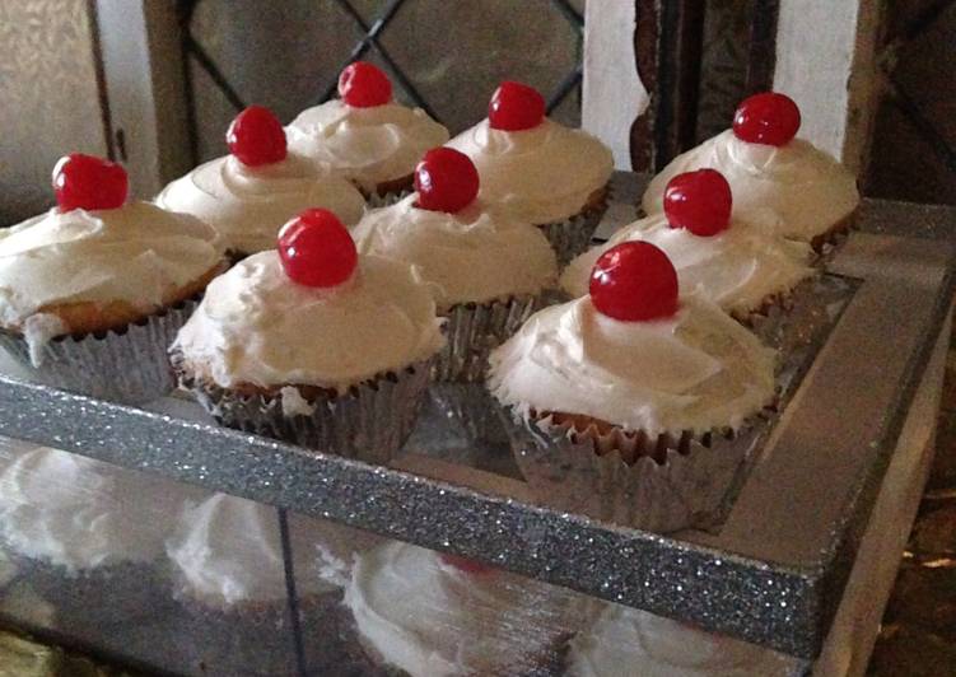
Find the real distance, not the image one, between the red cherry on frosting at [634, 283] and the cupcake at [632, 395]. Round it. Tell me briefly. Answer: I'd say 3 centimetres.
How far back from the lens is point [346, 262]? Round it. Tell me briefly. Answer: 46 centimetres from the camera.
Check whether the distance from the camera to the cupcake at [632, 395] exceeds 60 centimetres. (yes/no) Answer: no
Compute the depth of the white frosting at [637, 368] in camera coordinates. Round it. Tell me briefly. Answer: Depth: 44 centimetres.
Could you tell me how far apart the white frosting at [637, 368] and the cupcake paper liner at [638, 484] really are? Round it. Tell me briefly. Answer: About 4 centimetres, straight-line.
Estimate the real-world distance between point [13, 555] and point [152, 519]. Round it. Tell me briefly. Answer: ~5 centimetres
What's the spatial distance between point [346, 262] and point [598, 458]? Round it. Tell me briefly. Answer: Around 8 centimetres.
